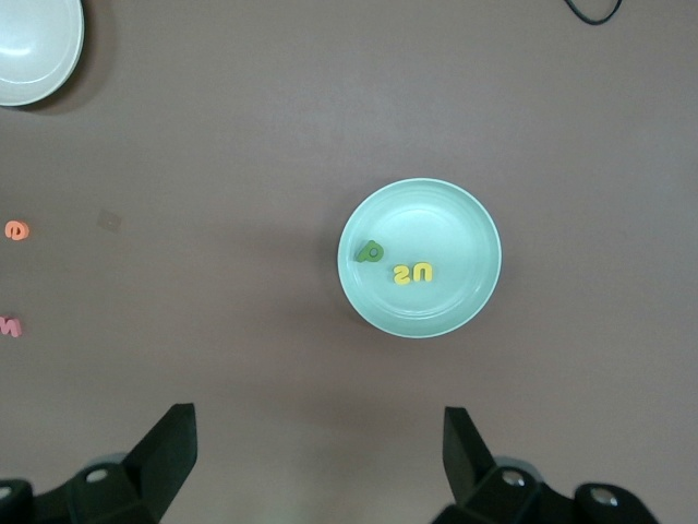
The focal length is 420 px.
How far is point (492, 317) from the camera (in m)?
0.55
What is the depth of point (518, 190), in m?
0.52
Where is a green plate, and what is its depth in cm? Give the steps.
Position in the image: (420, 248)
Edge pixels: (362, 315), (476, 200)
Apparent size = sqrt((476 - 362)^2 + (315 - 200)^2) = 162 px
Actual size: about 19.7 cm
Distance from the camera = focal length * actual size / apparent size = 420 * 19.7 / 162 = 51.1 cm
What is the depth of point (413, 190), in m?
0.51
